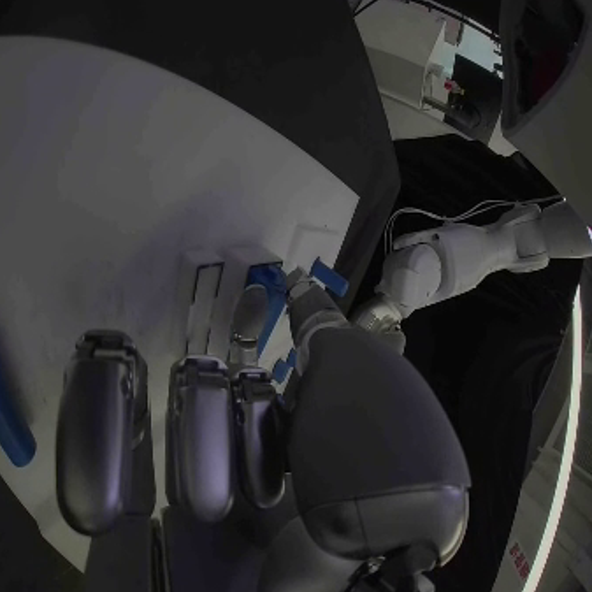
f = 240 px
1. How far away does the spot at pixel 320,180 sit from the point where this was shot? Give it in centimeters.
Roughly 21.1 centimeters
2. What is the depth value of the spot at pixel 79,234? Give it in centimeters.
Roughly 6.3 centimeters
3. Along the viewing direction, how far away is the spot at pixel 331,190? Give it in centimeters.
Roughly 23.9 centimeters
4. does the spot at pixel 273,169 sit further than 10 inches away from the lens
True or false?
False
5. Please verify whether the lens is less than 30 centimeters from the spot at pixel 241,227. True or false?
True
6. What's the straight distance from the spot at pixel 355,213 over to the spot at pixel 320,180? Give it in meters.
Roughly 0.167 meters
